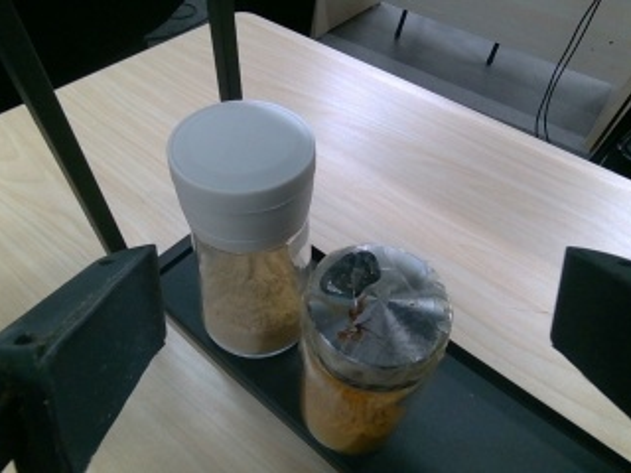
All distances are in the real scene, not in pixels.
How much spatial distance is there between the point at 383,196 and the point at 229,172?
0.303 m

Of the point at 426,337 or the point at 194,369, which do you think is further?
the point at 194,369

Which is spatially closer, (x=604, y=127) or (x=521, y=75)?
(x=604, y=127)

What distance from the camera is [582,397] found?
0.346 m

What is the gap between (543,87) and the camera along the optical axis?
174.3 centimetres

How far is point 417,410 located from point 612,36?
143.5 cm

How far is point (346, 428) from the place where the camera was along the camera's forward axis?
0.820 ft

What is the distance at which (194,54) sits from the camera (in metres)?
0.668

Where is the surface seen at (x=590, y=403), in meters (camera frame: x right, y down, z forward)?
(0.223, 0.135, 0.343)

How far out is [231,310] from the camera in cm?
28.1

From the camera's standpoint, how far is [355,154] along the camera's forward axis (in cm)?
52.9

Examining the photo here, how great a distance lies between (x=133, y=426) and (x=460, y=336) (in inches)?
10.85

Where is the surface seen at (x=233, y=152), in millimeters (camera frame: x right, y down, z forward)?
(-41, -42, 217)

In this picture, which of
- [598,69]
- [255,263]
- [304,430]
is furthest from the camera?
[598,69]

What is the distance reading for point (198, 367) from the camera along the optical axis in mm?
347

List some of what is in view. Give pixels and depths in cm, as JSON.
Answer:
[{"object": "white-capped jar", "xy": [247, 231], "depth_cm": 22.3}]

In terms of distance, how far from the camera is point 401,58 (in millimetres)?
1853

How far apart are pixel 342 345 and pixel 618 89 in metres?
1.561
